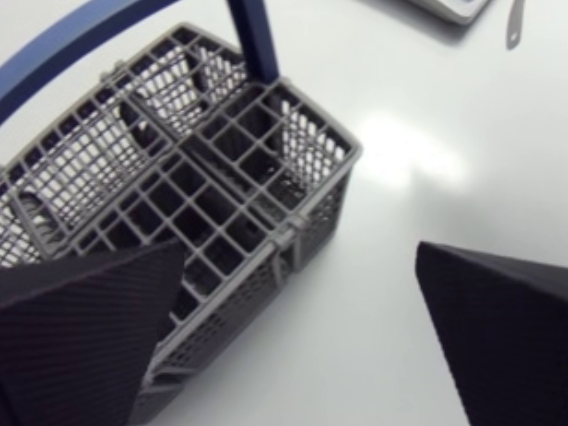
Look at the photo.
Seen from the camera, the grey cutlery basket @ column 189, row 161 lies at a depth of 20.5 centimetres.
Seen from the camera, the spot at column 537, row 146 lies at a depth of 33.4 centimetres.
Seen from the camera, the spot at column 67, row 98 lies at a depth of 37.6 centimetres.
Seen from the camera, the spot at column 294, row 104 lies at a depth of 22.4 centimetres.
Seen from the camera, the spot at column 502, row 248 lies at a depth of 30.3 centimetres.
